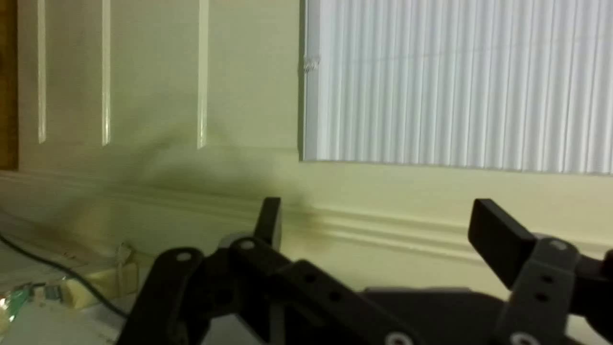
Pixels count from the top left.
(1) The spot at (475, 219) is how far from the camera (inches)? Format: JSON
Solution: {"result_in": 6.2}
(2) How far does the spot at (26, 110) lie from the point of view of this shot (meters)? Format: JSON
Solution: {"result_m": 1.149}
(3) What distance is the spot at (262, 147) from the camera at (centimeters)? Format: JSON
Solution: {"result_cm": 63.6}
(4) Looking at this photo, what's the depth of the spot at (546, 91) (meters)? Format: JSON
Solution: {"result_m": 0.403}
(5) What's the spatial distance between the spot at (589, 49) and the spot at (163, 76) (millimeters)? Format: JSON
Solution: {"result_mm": 753}
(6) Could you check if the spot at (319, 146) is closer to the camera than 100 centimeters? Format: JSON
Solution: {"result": true}
